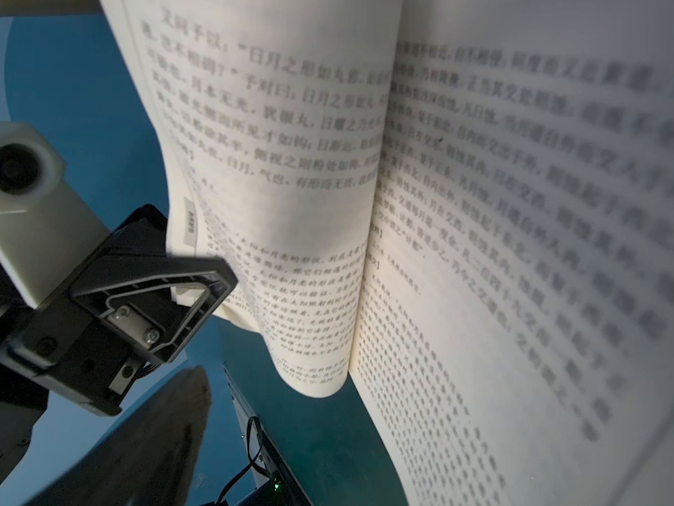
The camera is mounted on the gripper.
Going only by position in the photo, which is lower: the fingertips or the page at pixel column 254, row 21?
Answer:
The fingertips
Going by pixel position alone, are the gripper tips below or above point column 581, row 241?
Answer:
Below
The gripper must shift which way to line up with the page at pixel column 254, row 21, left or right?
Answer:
Left
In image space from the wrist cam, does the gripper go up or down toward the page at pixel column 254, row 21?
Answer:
Up
